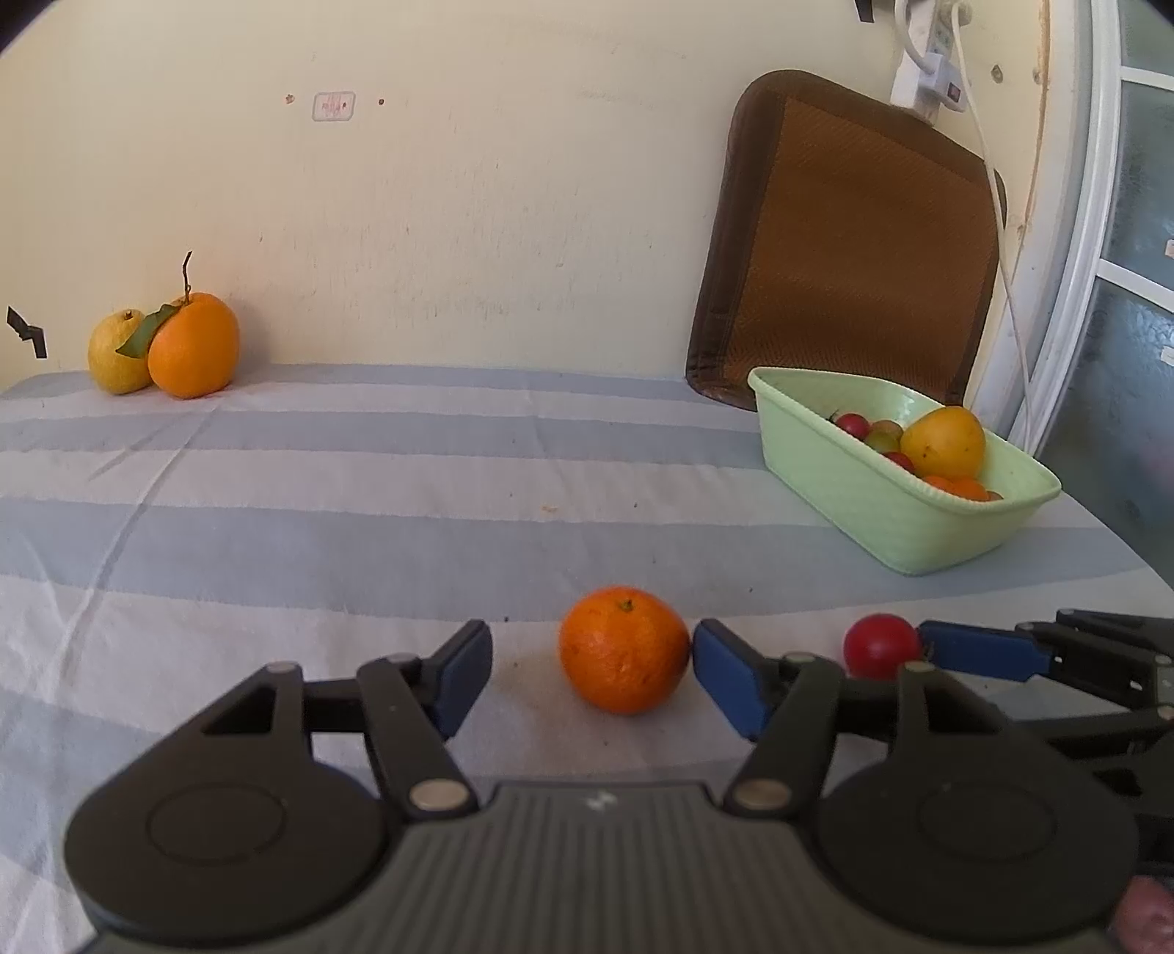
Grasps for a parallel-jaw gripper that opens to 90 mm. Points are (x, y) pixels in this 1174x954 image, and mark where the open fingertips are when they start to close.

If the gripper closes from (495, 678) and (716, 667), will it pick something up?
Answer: Yes

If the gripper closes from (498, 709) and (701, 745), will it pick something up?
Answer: No

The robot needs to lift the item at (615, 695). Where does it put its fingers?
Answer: [[521, 652], [704, 692]]

